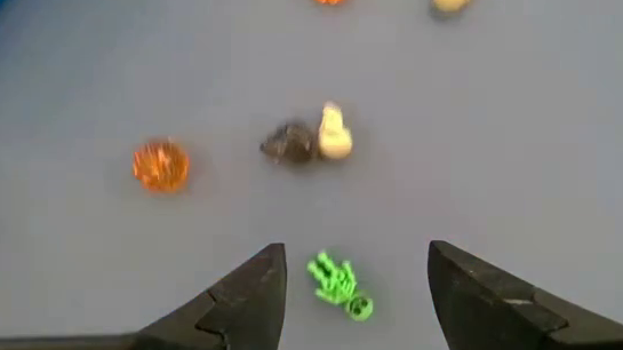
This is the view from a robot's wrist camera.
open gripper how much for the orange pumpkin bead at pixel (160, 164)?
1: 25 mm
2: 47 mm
1
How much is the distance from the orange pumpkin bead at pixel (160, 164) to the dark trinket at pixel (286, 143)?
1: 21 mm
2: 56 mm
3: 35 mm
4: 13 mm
2
